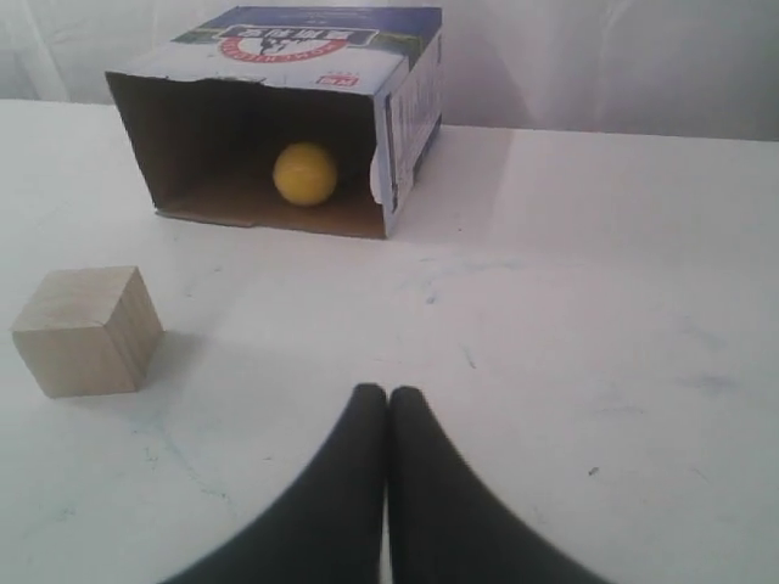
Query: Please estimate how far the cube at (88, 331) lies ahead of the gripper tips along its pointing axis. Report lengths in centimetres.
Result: 23.5 centimetres
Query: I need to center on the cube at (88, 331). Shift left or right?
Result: left
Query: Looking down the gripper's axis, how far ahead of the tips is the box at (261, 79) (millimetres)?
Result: 401 millimetres
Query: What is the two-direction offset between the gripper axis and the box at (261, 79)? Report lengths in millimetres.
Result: left by 96 millimetres / up by 45 millimetres
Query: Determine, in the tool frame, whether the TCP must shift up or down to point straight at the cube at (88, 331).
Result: down
